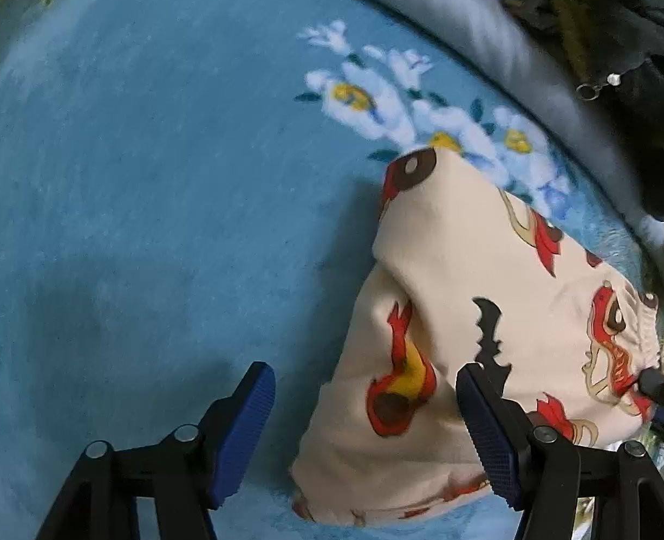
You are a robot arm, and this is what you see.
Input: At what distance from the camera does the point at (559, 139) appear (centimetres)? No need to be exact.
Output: about 22 centimetres
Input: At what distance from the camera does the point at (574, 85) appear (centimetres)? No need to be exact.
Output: about 19 centimetres
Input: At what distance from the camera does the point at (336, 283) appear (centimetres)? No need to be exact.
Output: about 15 centimetres
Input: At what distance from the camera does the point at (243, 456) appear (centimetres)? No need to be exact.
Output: about 8 centimetres
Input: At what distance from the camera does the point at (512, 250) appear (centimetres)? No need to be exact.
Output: about 14 centimetres
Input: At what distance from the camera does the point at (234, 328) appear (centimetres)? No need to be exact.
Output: about 14 centimetres
